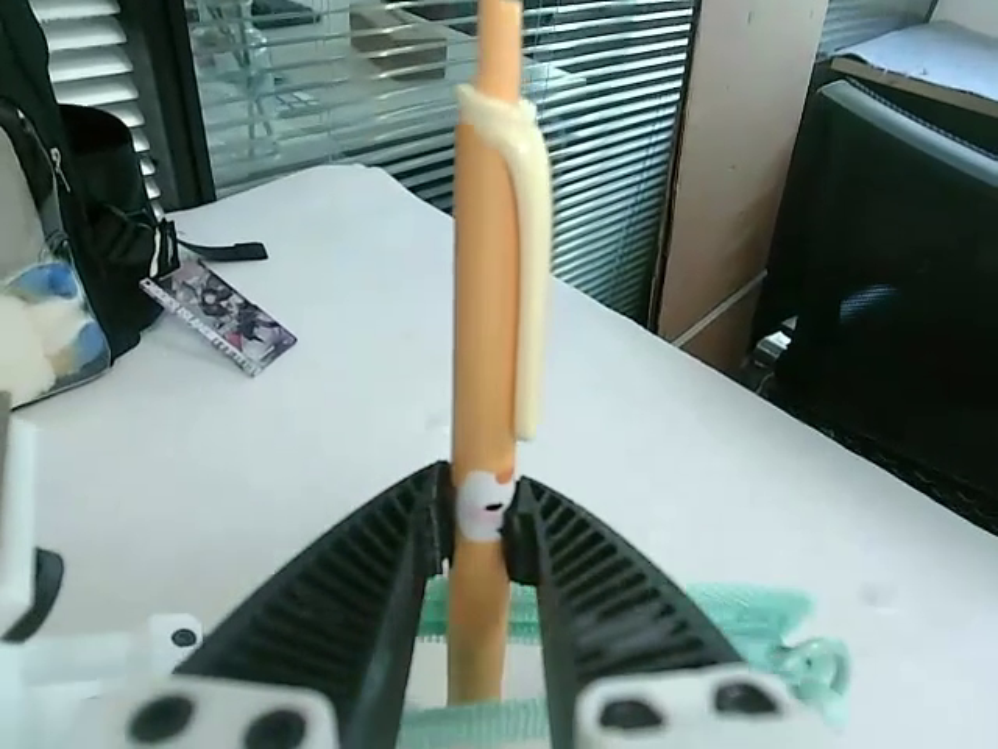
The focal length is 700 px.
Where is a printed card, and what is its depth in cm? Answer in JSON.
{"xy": [219, 320], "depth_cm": 50.3}
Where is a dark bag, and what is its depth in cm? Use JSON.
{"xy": [78, 234], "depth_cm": 42.3}
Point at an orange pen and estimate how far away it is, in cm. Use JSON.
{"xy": [484, 281], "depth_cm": 11.4}
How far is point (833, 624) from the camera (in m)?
0.381
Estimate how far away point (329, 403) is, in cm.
47.7
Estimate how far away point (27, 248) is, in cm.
40.3
